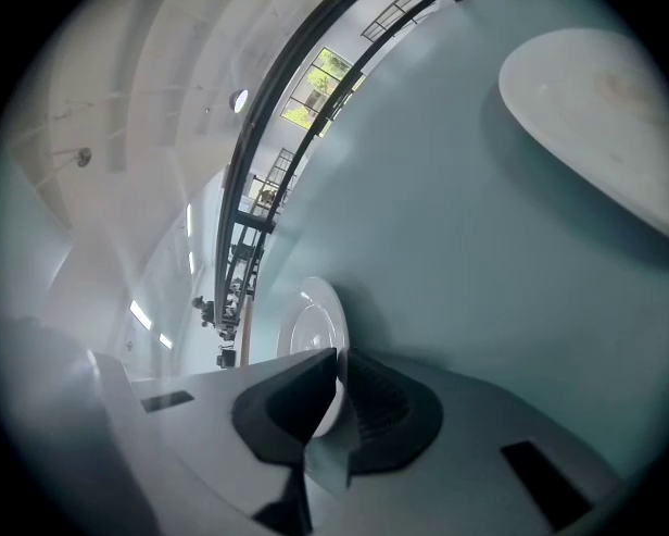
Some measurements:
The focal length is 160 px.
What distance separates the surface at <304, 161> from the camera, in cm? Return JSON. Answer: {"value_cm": 621.7}
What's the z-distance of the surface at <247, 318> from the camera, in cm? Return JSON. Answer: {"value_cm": 104.1}
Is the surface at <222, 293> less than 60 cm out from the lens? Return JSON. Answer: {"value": false}
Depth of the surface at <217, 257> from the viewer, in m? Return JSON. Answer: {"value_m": 0.912}
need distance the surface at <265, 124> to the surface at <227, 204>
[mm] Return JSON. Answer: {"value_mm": 393}
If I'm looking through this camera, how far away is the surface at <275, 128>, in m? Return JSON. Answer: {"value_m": 5.537}
